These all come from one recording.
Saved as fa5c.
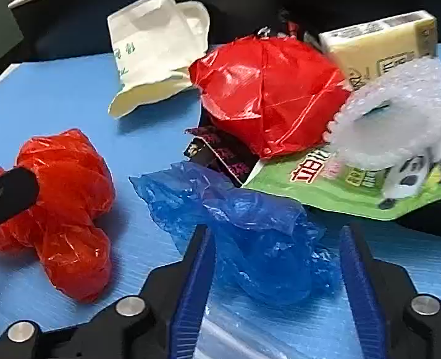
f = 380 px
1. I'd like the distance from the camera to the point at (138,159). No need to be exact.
Approximately 27 cm.
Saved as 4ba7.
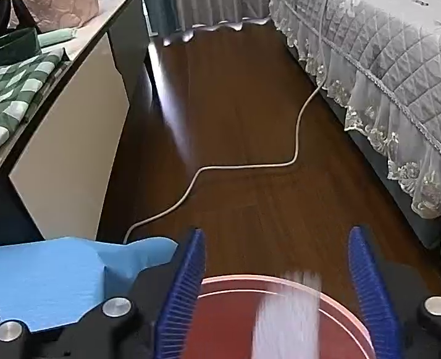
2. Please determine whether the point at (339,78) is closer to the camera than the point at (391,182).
No
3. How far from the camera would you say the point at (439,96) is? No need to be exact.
Estimated at 42 cm.
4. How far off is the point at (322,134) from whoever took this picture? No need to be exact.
Roughly 100 cm.
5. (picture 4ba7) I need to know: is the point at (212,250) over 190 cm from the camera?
No
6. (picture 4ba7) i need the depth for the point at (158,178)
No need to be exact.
That's 98 cm.
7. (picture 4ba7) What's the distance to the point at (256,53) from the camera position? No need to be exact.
161 cm.
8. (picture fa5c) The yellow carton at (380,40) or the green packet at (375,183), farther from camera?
the yellow carton
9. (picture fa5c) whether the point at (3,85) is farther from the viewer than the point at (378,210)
Yes
